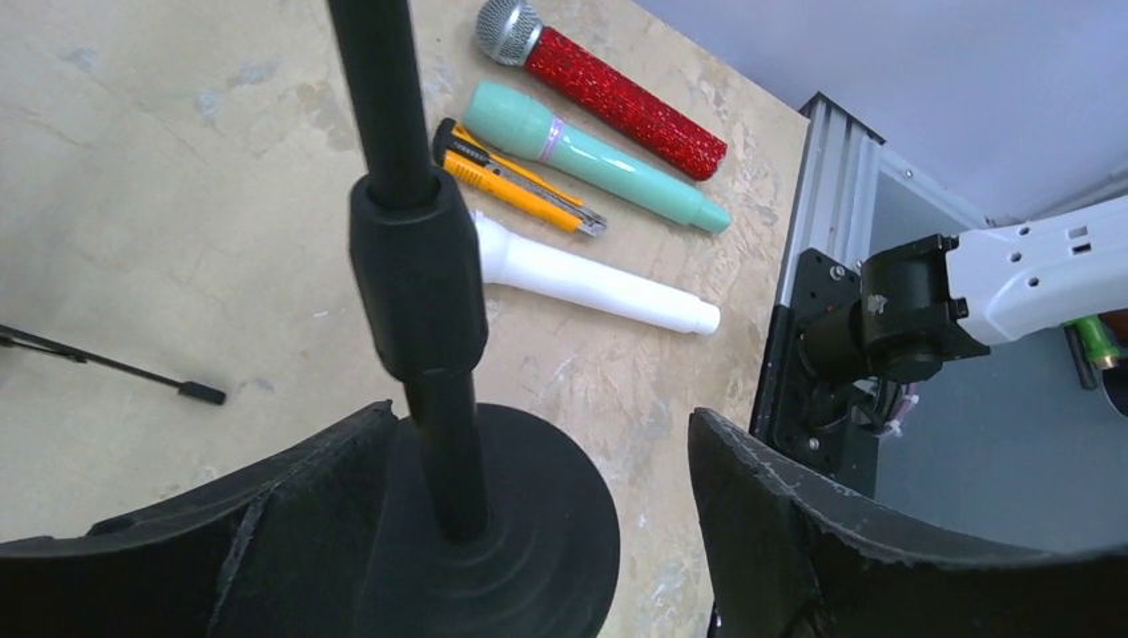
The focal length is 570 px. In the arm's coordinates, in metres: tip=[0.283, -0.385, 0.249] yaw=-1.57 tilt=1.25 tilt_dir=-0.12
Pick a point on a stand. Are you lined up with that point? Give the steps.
Stand: pixel (413, 279)
Spot straight below the gripper: (425, 495)
Gap right in the picture: about -0.038 m
Gap up in the picture: about 0.014 m
Picture right, in the arm's axes = (cos(yaw), sin(yaw)) = (cos(-1.57), sin(-1.57)) = (0.001, -1.000)
Picture up, in the arm's axes = (-sin(yaw), cos(yaw)) = (1.000, 0.001)
Move = gap right * picture right + gap up * picture up = -0.038 * (0.001, -1.000) + 0.014 * (1.000, 0.001) = (0.014, 0.038) m
Target = tip + move = (0.283, -0.385) + (0.014, 0.038) = (0.297, -0.347) m
Distance to move = sqrt(0.014^2 + 0.038^2) = 0.040 m
Lined up (within 0.02 m)? 0.040 >= 0.02, so no
